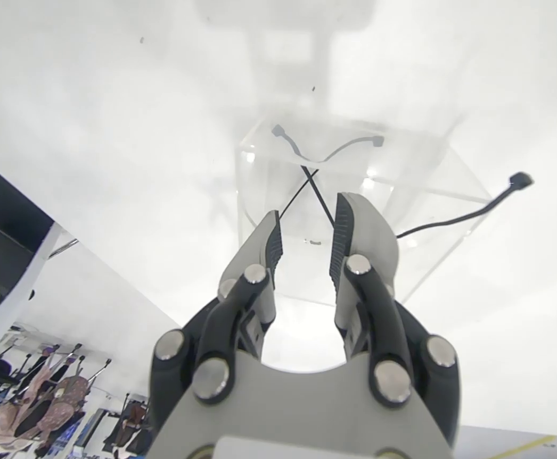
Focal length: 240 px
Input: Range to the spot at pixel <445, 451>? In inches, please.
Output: 2 inches
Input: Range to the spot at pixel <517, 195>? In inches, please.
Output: 4 inches
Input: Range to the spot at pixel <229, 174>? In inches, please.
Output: 6 inches
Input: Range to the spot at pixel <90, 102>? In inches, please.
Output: 5 inches
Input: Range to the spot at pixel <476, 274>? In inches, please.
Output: 6 inches
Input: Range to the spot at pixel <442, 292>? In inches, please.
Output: 7 inches
